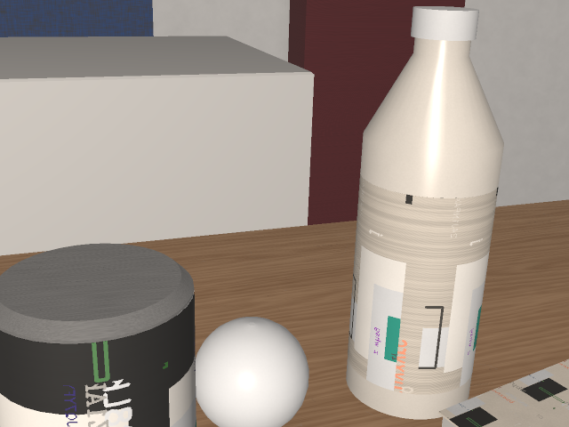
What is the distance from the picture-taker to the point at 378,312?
0.35 meters

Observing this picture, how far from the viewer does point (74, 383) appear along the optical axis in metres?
0.20

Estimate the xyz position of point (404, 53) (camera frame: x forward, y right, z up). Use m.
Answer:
(2.854, 0.484, 0.646)

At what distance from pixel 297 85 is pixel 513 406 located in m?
0.91

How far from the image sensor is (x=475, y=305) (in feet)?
1.16

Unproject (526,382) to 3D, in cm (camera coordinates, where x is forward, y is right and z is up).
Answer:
(37.7, 12.9, -9.1)

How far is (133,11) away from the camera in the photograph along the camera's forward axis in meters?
2.59

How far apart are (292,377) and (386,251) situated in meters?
0.07

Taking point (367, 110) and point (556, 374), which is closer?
point (556, 374)

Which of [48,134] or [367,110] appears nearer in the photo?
[48,134]

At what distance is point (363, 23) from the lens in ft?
9.03

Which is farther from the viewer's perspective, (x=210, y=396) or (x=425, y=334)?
(x=425, y=334)

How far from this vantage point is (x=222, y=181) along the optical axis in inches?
48.07

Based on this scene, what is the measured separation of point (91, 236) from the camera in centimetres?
117.5

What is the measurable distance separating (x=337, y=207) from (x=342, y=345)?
256.9 cm

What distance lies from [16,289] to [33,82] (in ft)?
3.03

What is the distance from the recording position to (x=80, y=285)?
22.3 centimetres
